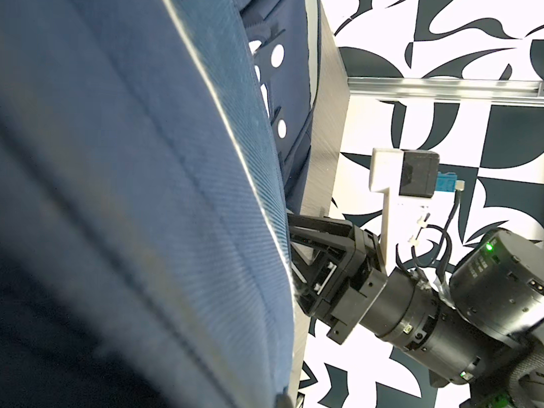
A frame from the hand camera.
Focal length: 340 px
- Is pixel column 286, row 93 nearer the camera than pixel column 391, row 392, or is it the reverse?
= pixel column 286, row 93
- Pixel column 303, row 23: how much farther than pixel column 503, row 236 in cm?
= 4
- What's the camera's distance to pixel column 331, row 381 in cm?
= 82
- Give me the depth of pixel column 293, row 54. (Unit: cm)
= 28
